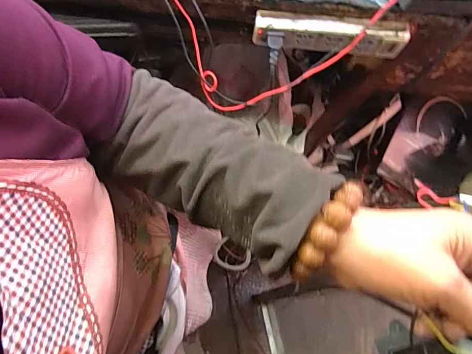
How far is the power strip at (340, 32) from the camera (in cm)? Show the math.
Edges: (253, 29), (409, 41)
Actual size ≈ 22.8 cm
Size in pixels = sqrt((409 - 253)^2 + (41 - 29)^2) = 156 px
Focal length ≈ 370 px
Depth = focal length * actual size / size in pixels = 370 * 22.8 / 156 = 54.1 cm
